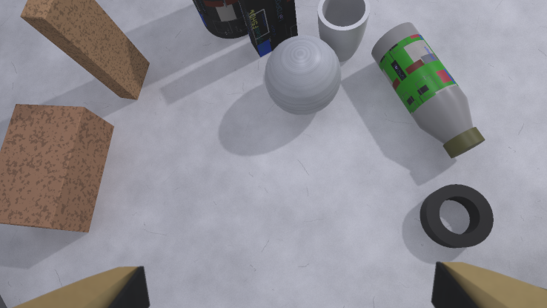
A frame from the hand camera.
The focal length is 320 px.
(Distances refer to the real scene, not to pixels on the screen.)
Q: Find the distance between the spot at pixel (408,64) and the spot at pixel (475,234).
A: 156 millimeters
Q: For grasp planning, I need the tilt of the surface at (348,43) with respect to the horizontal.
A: 86°
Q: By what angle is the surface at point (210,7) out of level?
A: 90°
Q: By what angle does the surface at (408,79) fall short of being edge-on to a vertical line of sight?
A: 44°
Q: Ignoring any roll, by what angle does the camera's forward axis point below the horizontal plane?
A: 70°
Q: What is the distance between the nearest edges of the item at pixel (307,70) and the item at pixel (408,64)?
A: 40 millimeters
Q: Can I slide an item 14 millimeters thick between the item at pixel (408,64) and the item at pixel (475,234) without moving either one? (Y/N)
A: Y
